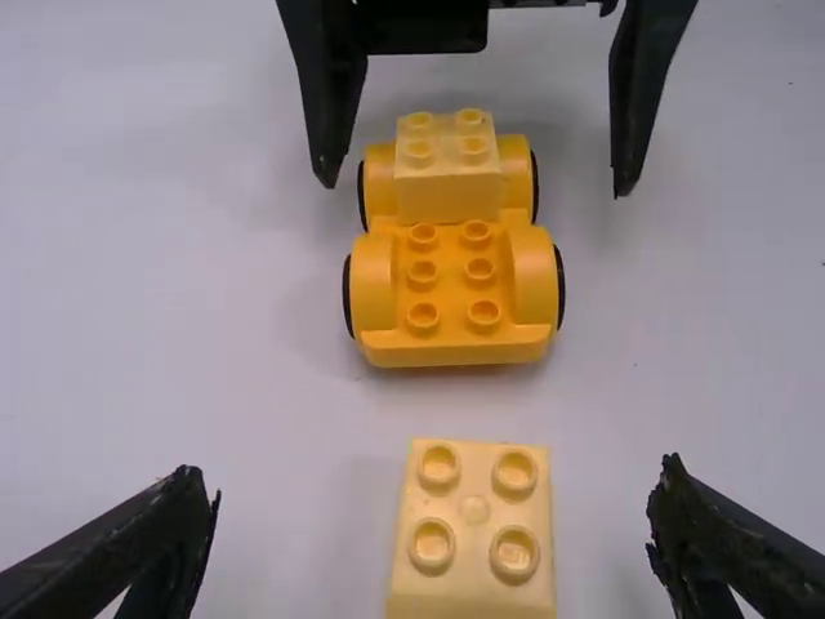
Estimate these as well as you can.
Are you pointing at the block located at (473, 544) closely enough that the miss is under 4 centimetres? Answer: yes
